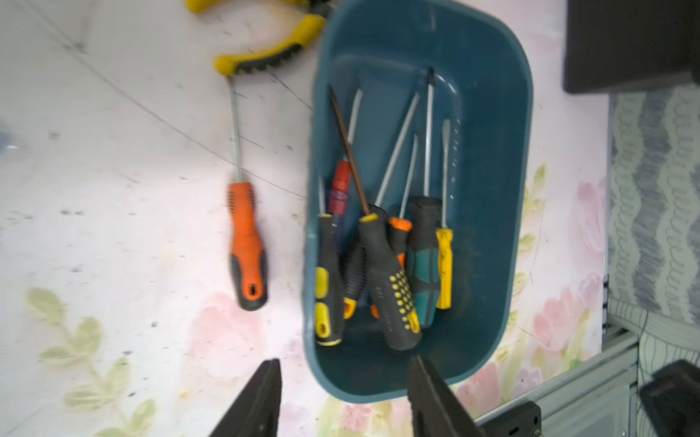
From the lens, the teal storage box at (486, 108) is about 250 mm away.
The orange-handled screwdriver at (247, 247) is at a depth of 206 mm.
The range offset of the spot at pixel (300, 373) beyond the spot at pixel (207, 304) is 33 mm.
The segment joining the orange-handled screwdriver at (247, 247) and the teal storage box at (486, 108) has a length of 224 mm.
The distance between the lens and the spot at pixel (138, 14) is 175 mm.
